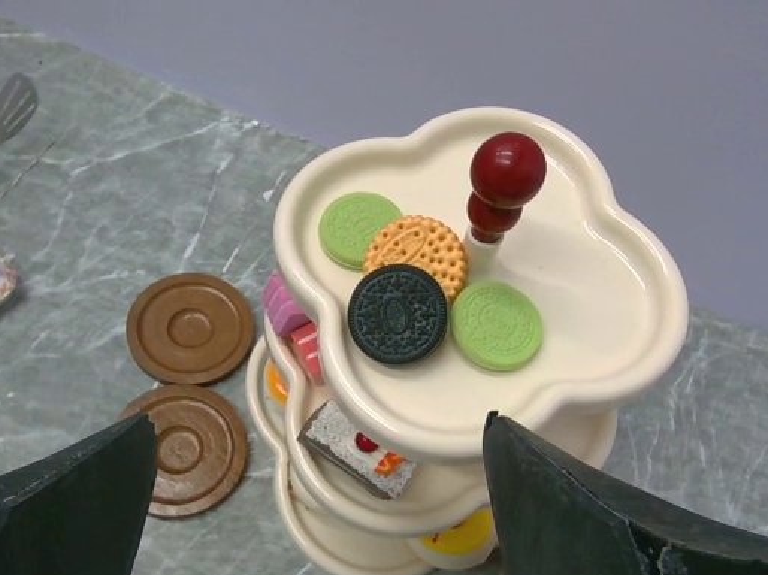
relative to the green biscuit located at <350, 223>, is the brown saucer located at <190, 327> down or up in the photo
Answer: down
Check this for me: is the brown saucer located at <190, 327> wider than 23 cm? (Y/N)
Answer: N
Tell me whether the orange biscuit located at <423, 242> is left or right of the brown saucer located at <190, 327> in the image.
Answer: right
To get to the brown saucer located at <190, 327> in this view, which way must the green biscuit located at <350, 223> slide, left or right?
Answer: left
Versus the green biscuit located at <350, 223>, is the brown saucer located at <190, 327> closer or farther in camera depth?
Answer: farther
